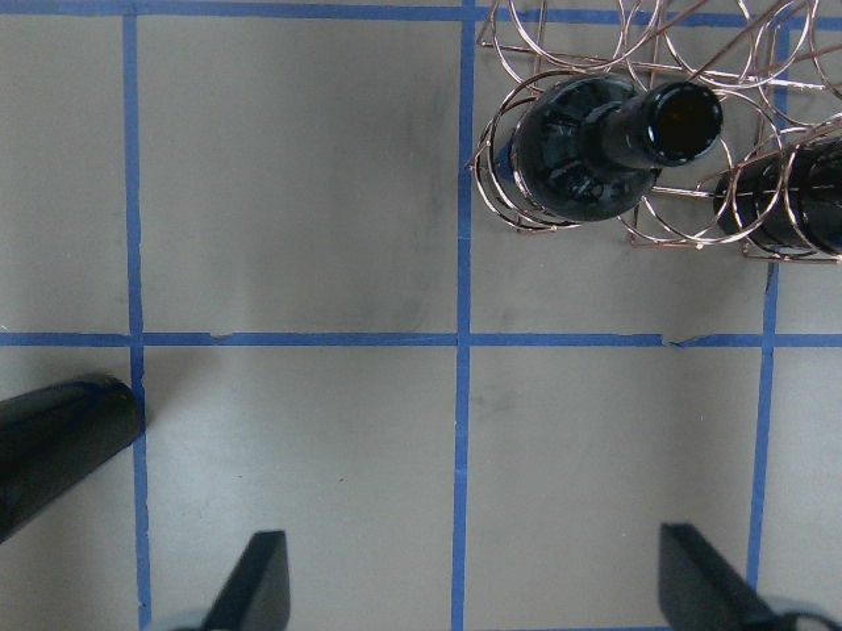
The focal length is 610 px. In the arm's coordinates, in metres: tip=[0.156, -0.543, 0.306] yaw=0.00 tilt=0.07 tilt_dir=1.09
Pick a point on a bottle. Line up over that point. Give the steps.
Bottle: at (586, 151)
Going straight down, the gripper lands at: (429, 378)
Gap right in the picture ≈ 0.065 m
Gap up in the picture ≈ 0.125 m
Picture right, in the arm's axes = (cos(yaw), sin(yaw)) = (cos(0.00), sin(0.00)) = (1.000, 0.000)
Picture up, in the arm's axes = (-sin(yaw), cos(yaw)) = (0.000, 1.000)
Move = gap right * picture right + gap up * picture up = 0.065 * (1.000, 0.000) + 0.125 * (0.000, 1.000) = (0.065, 0.125) m
Target = tip + move = (0.156, -0.543) + (0.065, 0.125) = (0.221, -0.418) m
Length of the move = sqrt(0.065^2 + 0.125^2) = 0.141 m
Lined up already (within 0.02 m)? 0.141 >= 0.02, so no
